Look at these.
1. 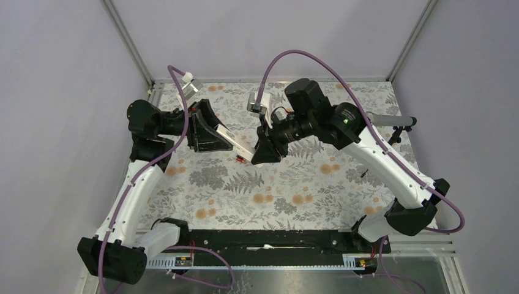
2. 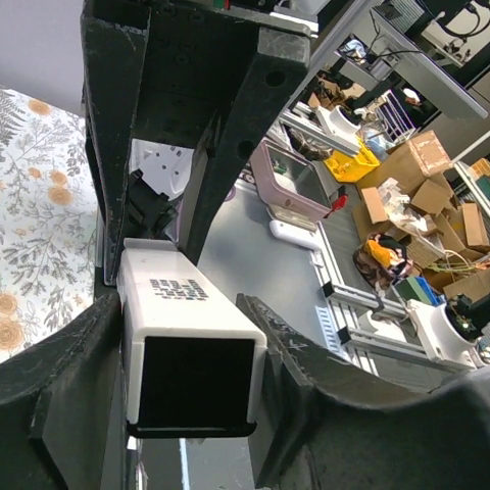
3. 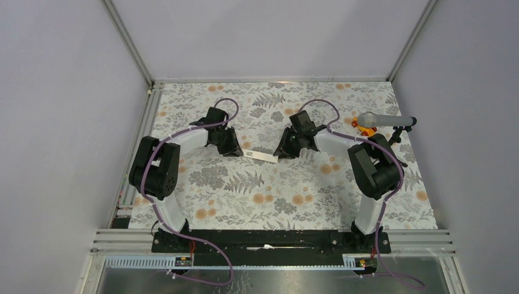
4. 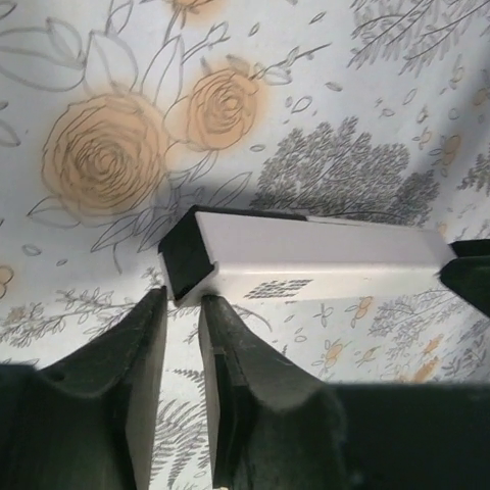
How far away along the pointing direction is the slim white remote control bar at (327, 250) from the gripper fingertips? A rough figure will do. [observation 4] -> approximately 2 centimetres
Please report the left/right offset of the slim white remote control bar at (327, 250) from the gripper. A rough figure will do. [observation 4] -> right 5 centimetres
